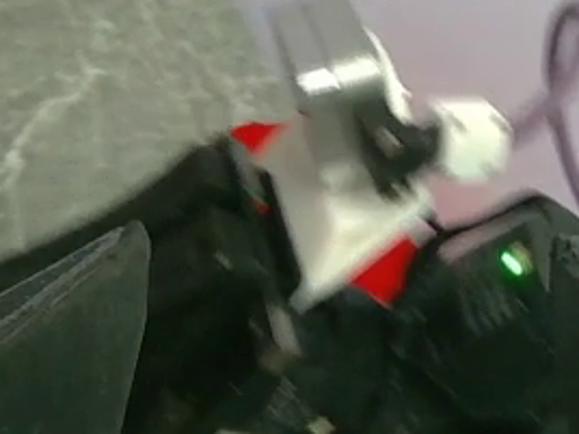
So how far away from us is the spot at pixel <402, 119> in this picture? Answer in centimeters.
Answer:
21.4
The spot at pixel <251, 50> is how far from the camera? Answer in centimeters.
Answer:
98.9
Where along the depth axis is the spot at pixel <310, 316>, counting from the camera? Answer in centimeters.
Answer:
26.6
Does the spot at pixel <139, 152> appear deeper in the image than the spot at pixel <173, 191>?
Answer:
Yes
Estimate the distance between the camera and the spot at pixel <517, 303>. Answer in centimeters.
Answer:
25.5
